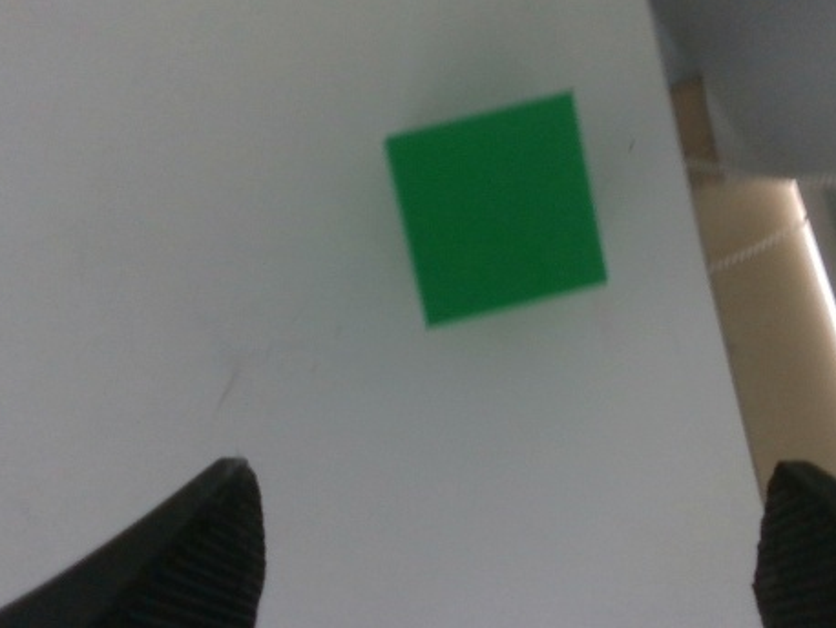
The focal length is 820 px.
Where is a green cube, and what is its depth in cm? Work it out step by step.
Position in the image: (490, 168)
Edge pixels: (477, 116), (522, 302)
Apparent size = √((522 - 477)² + (302 - 116)²) = 191 px
True size ≈ 4.8 cm
Depth = focal length · true size / apparent size = 820 · 4.8 / 191 = 20.6 cm
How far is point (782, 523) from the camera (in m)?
0.109
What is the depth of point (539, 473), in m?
0.276
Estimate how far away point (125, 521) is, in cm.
27.1
